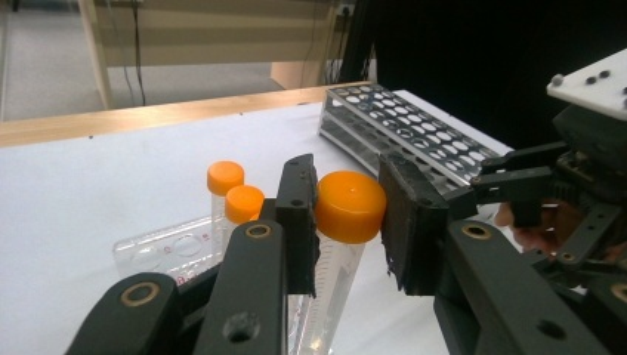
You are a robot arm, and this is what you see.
real distance pixel column 422, row 249 to the metal rack @ column 400, row 122 - 33.6 cm
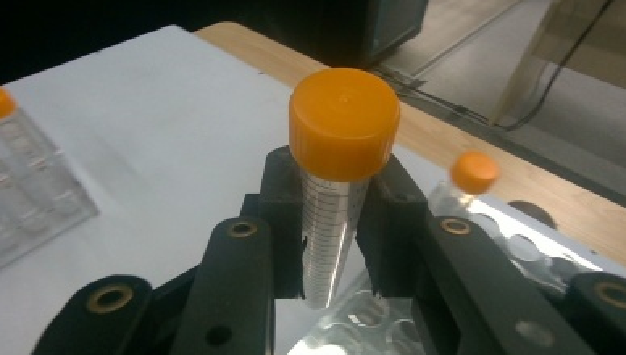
real distance pixel column 528, row 13 to the held tube @ column 336, row 186 - 309.4 cm
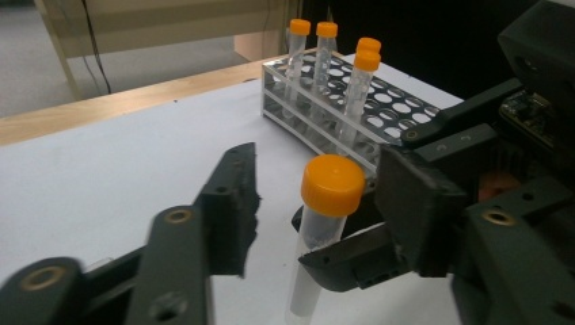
real distance pixel column 469, row 152 to the orange-capped tube @ column 323, row 218 - 7.8 cm
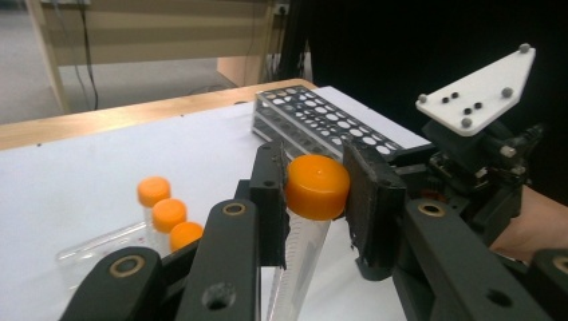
real distance the orange-capped tube @ column 318, row 186 to pixel column 236, row 14 - 179.0 cm
